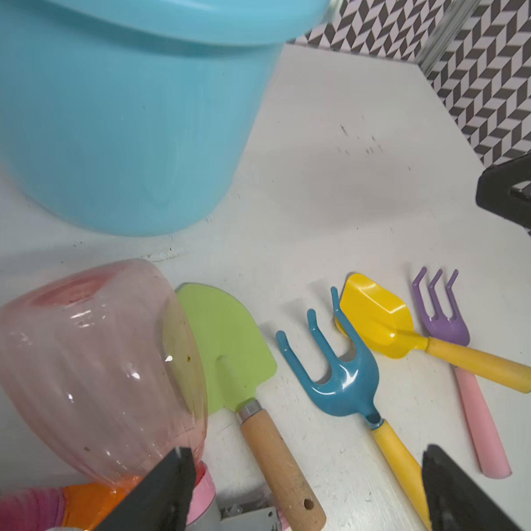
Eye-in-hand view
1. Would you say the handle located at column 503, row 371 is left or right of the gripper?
Right
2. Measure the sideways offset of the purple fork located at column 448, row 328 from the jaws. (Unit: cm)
Right: 18.7cm
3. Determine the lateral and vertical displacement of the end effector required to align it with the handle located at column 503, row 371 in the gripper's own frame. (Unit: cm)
Right: 20.4cm; down: 11.0cm
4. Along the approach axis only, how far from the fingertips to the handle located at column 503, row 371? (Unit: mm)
Approximately 153mm
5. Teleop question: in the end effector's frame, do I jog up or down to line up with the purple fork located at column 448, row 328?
Down
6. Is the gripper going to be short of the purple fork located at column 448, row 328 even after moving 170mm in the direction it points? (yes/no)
Yes
